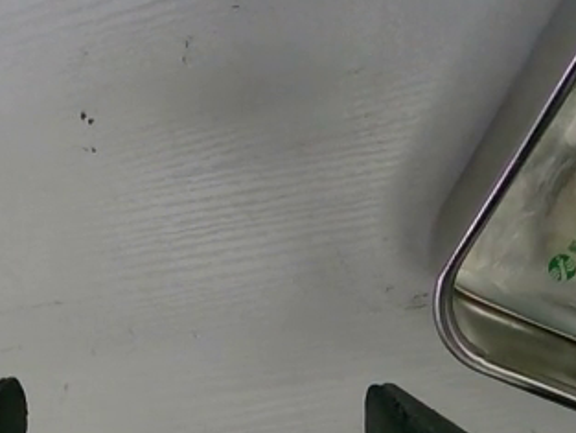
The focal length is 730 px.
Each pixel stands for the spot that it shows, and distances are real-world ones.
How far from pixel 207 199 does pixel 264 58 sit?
0.167ft

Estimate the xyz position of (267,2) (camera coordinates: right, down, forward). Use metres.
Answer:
(-0.007, -0.065, 0.235)

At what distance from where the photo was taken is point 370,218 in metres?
0.260

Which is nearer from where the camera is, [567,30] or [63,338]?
[567,30]

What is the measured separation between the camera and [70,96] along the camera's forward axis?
0.241m

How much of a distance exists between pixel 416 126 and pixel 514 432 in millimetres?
134

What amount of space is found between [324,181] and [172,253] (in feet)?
0.197

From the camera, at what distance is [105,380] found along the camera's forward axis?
0.910 feet

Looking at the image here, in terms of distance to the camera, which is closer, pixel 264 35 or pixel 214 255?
pixel 264 35

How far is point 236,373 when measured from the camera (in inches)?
10.98

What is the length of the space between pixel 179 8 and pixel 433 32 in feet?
0.261

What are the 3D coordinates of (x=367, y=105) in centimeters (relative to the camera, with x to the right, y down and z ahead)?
(2.5, -3.5, 24.7)

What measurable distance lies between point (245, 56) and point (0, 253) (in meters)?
0.113

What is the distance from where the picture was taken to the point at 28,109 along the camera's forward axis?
241mm

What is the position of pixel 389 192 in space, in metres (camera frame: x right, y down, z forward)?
(0.034, -0.008, 0.257)

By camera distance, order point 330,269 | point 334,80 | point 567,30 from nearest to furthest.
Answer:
point 567,30 < point 334,80 < point 330,269

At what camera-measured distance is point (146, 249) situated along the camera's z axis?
0.260 meters

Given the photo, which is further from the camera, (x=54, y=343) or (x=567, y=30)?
(x=54, y=343)

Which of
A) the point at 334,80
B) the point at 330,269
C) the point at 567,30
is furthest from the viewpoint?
the point at 330,269

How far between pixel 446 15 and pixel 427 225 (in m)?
0.069

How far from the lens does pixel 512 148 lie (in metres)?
0.213

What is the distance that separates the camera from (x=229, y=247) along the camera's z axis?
261 millimetres

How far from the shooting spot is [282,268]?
10.42 inches
